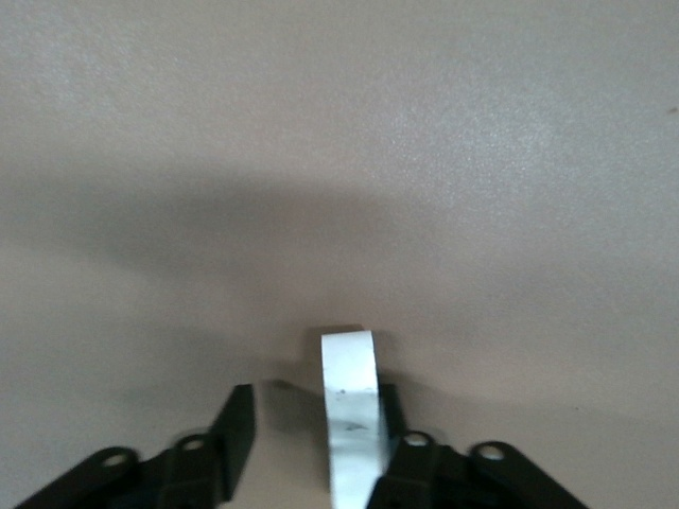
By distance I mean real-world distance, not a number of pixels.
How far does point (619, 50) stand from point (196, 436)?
0.181 m

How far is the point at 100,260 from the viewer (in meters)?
0.154

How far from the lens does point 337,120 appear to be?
14.2cm

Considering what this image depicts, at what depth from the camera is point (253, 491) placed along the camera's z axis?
170 mm

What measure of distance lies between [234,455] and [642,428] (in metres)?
0.155

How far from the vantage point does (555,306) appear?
15.1 cm

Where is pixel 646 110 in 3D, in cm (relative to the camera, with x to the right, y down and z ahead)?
(10.3, -4.9, 13.8)

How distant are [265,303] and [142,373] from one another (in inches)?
2.31

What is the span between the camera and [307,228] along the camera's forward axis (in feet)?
0.490

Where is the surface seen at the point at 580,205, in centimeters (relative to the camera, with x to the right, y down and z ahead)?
(8.5, -1.8, 14.4)

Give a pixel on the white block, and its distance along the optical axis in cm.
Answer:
(349, 408), 13.7 cm

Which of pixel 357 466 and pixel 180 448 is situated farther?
pixel 357 466

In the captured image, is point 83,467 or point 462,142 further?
point 462,142

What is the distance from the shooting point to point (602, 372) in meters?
0.155

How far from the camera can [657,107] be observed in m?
0.138

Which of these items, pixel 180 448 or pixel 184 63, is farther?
pixel 184 63

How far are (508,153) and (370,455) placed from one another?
0.115 meters

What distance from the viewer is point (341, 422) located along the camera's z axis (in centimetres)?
13.8
